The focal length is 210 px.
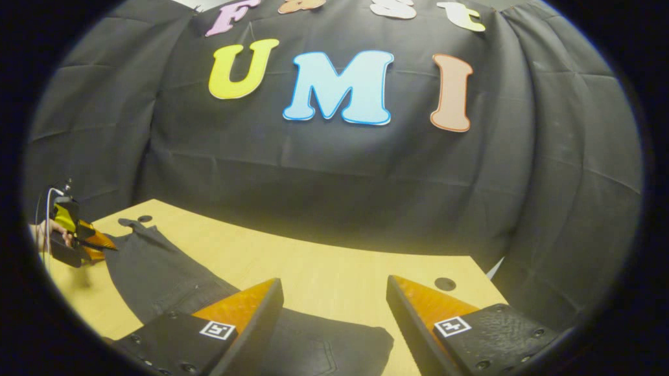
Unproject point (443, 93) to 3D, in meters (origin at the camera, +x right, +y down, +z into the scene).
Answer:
(0.378, -0.372, 0.583)

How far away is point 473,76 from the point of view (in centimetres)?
56.1

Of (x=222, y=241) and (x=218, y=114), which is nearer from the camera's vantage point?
(x=222, y=241)

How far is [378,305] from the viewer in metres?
0.319

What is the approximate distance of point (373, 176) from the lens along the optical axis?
672 mm

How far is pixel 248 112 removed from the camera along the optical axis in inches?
27.64

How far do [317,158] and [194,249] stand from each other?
1.604ft

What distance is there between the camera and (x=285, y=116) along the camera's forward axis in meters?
0.675

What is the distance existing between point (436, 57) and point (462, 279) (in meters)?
0.832

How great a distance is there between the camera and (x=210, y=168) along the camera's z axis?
0.741m

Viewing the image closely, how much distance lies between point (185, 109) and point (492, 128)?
1283mm

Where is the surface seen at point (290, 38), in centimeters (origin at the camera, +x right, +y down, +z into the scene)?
(-18.3, -70.5, 63.9)

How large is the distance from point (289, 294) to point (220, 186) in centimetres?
59.7

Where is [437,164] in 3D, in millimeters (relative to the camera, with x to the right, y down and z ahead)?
(341, -89, 623)

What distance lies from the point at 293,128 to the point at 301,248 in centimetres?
44.8

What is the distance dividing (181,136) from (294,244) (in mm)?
758

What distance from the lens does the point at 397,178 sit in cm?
66.8

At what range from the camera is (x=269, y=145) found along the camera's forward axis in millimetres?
709

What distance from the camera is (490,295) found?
31.5cm

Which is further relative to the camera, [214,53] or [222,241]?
[214,53]
